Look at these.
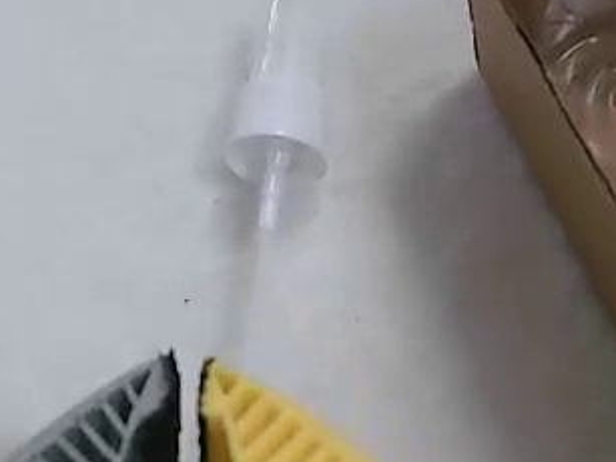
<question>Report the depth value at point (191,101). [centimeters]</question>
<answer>23.3</answer>
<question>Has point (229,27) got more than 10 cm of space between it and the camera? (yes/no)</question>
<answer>Yes.</answer>
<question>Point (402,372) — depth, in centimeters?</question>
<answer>19.3</answer>
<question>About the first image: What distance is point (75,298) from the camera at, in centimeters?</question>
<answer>21.5</answer>
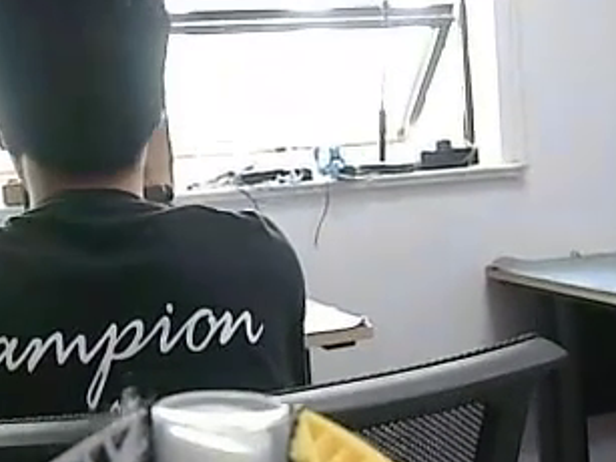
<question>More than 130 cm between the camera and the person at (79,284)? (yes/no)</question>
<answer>No.</answer>
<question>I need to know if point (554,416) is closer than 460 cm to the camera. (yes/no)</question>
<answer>Yes.</answer>
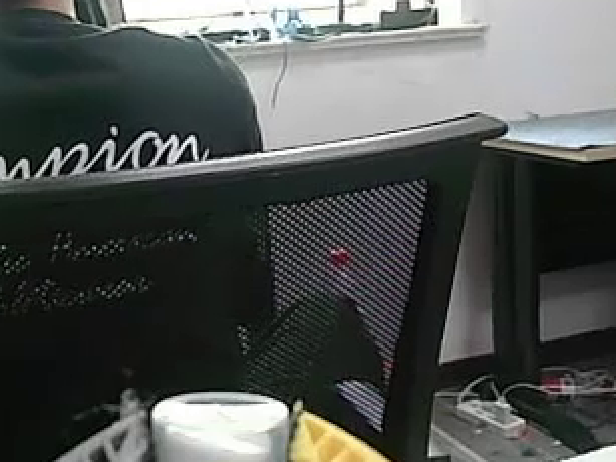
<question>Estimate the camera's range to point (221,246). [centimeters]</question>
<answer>49.0</answer>
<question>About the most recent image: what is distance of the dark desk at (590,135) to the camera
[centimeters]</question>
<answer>181.5</answer>
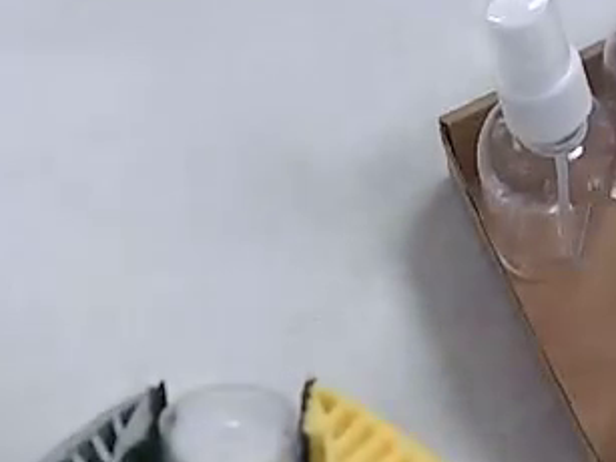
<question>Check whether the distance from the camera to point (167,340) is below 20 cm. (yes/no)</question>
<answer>No.</answer>
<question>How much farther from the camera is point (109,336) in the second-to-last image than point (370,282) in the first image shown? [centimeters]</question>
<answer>30.4</answer>
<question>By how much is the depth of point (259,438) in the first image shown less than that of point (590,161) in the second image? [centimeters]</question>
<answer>202.7</answer>
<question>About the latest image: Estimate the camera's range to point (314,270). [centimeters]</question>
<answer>37.0</answer>
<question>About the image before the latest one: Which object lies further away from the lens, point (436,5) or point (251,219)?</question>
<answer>point (436,5)</answer>
